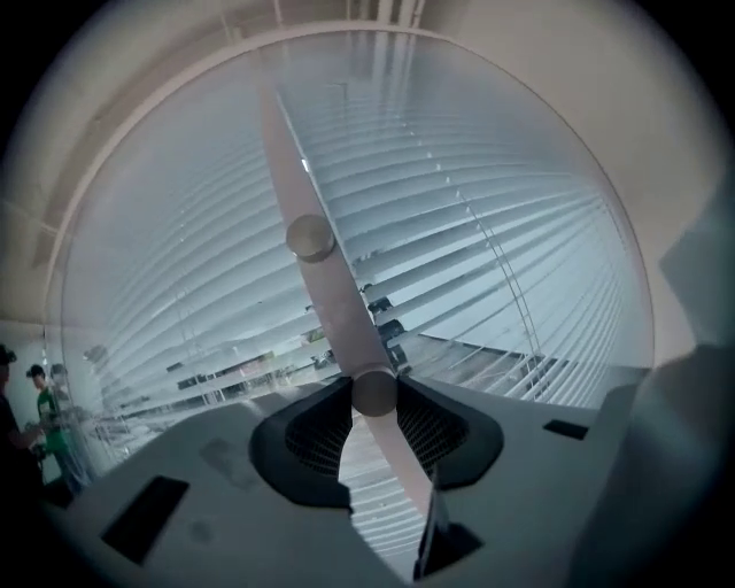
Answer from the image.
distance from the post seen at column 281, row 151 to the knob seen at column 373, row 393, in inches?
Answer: 8.0 in
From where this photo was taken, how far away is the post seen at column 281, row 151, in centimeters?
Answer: 11.8 cm
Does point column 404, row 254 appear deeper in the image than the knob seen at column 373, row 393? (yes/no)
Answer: yes
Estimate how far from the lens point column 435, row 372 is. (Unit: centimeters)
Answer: 13.5 cm
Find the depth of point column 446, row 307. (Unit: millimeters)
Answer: 144 mm
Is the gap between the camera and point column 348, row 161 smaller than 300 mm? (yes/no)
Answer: yes
